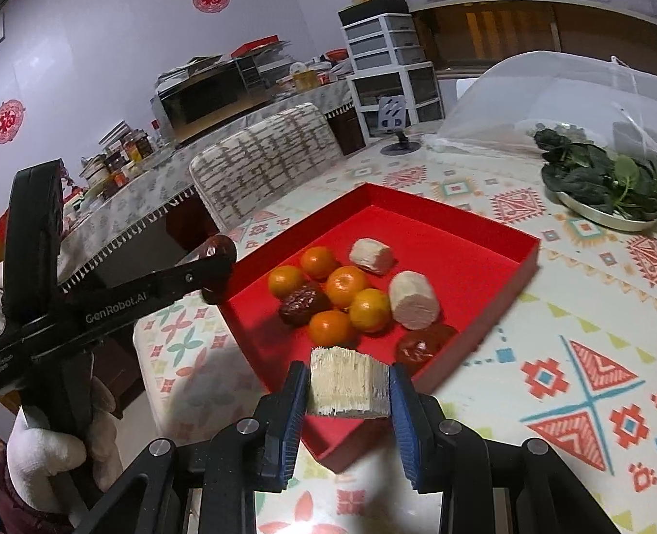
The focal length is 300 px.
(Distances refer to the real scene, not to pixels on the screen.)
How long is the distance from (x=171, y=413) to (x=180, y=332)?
0.358 ft

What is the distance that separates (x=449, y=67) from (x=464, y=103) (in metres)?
1.246

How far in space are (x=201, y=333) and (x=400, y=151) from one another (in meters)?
0.473

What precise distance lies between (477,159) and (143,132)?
1.475 m

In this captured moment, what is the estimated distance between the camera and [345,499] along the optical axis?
135 millimetres

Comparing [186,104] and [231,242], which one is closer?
[231,242]

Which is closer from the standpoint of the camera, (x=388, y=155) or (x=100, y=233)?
(x=388, y=155)

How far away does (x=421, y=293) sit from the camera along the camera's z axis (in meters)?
0.196

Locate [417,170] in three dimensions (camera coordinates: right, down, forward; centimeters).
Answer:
(14.1, -15.6, 44.5)

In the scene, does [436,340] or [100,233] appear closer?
[436,340]

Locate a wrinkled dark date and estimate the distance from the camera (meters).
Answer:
(303, 302), 0.247 meters

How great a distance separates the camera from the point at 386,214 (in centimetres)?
35.6

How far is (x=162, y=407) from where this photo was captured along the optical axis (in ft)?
0.754

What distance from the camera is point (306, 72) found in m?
1.346

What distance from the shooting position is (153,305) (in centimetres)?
12.1

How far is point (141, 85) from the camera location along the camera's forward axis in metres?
1.187

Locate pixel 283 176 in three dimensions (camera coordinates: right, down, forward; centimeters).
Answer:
(-11.6, -23.2, 73.5)

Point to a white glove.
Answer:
(54, 448)

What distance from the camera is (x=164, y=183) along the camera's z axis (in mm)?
1070
